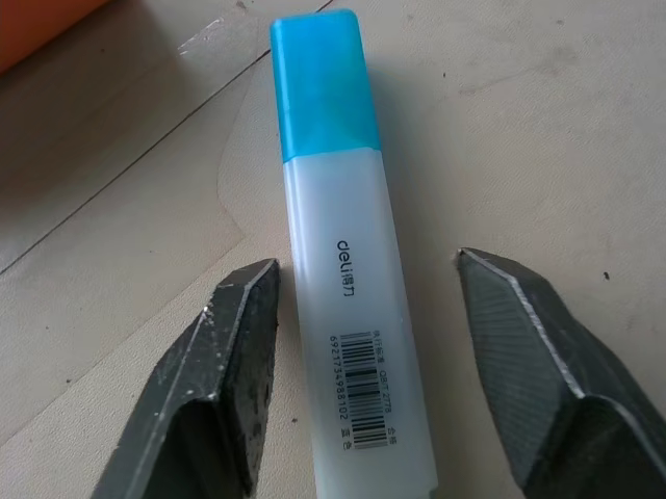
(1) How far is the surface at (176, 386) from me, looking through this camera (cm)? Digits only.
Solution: 6.2
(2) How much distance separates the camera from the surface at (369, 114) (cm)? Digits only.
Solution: 10.0
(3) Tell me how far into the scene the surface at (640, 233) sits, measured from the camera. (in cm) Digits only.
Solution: 10.6
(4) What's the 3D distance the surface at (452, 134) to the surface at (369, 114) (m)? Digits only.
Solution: 0.031
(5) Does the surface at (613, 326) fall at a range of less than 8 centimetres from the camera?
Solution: Nope
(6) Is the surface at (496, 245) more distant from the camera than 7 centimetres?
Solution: Yep
